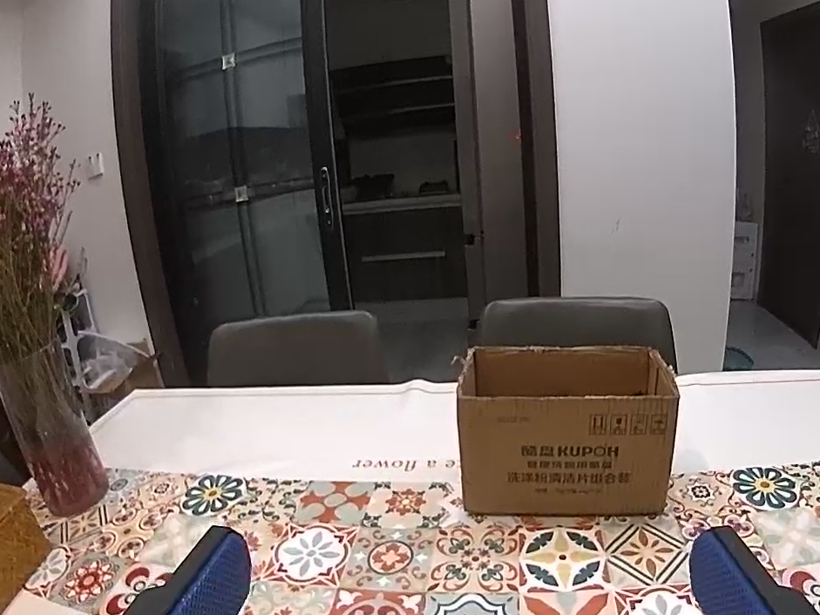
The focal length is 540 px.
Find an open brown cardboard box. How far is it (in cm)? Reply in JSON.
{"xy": [568, 440], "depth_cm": 54.5}
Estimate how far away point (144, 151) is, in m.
1.628
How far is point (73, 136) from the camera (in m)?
1.514
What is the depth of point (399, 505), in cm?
63.2
